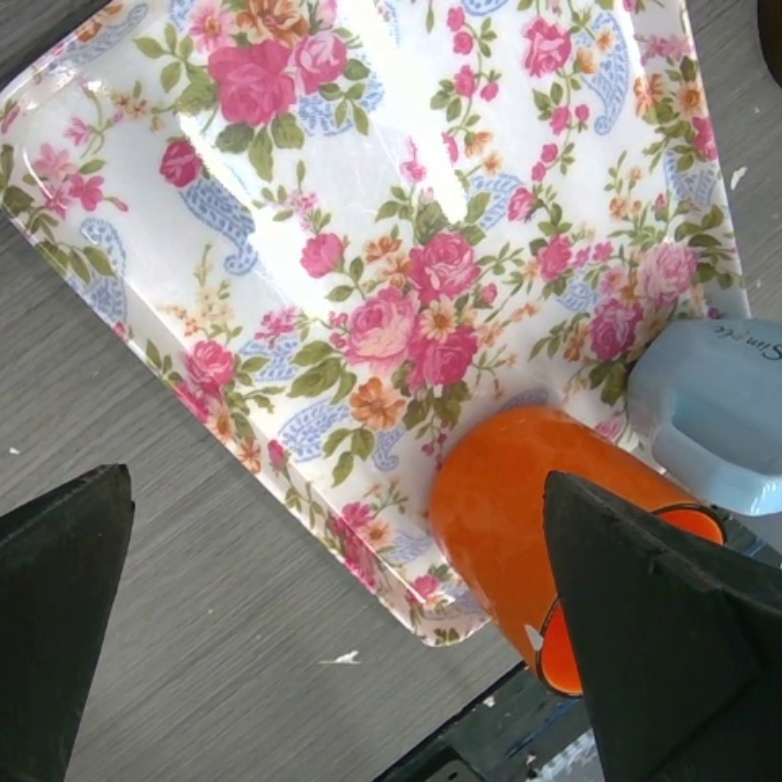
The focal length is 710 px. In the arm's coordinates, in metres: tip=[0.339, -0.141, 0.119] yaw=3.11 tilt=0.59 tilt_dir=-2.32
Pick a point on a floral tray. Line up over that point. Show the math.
Floral tray: pixel (383, 253)
Spot straight below the gripper: (216, 330)
Gap right in the picture: about 0.059 m
Gap up in the picture: about 0.021 m
Picture right, in the arm's axes = (cos(yaw), sin(yaw)) = (cos(3.11), sin(3.11)) = (-1.000, 0.032)
Picture up, in the arm's axes = (-sin(yaw), cos(yaw)) = (-0.032, -1.000)
Move = gap right * picture right + gap up * picture up = 0.059 * (-1.000, 0.032) + 0.021 * (-0.032, -1.000) = (-0.060, -0.019) m
Goal = tip + move = (0.339, -0.141) + (-0.060, -0.019) = (0.279, -0.160) m
Length of the move = sqrt((-0.060)^2 + (-0.019)^2) = 0.063 m
Lined up before moving (within 0.02 m)? 0.063 >= 0.02, so no
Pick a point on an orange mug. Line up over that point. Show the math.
Orange mug: pixel (531, 443)
Spot straight below the gripper: (216, 330)
Gap right in the picture: about 0.113 m
Gap up in the picture: about -0.052 m
Picture right, in the arm's axes = (cos(yaw), sin(yaw)) = (cos(3.11), sin(3.11)) = (-1.000, 0.032)
Picture up, in the arm's axes = (-sin(yaw), cos(yaw)) = (-0.032, -1.000)
Move = gap right * picture right + gap up * picture up = 0.113 * (-1.000, 0.032) + (-0.052) * (-0.032, -1.000) = (-0.111, 0.056) m
Goal = tip + move = (0.339, -0.141) + (-0.111, 0.056) = (0.228, -0.085) m
Length of the move = sqrt((-0.111)^2 + 0.056^2) = 0.124 m
Lined up before moving (within 0.02 m)? 0.124 >= 0.02, so no
